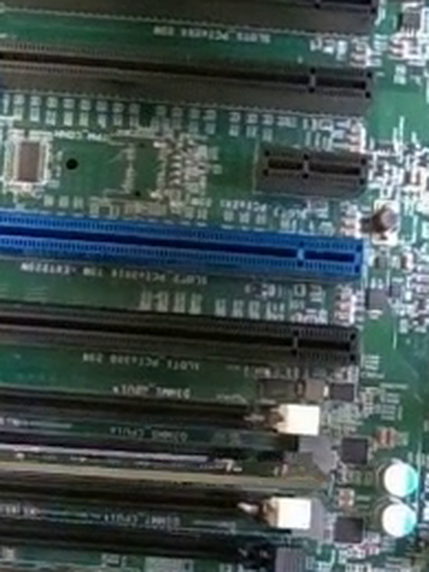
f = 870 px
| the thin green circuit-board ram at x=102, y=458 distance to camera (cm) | 20 |
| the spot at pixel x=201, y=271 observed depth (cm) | 21 |
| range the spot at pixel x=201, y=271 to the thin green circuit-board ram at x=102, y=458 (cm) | 5 |
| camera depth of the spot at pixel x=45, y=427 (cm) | 20 |
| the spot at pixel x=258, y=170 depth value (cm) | 21 |
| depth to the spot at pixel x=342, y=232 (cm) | 21 |
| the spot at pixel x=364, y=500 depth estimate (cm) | 20 |
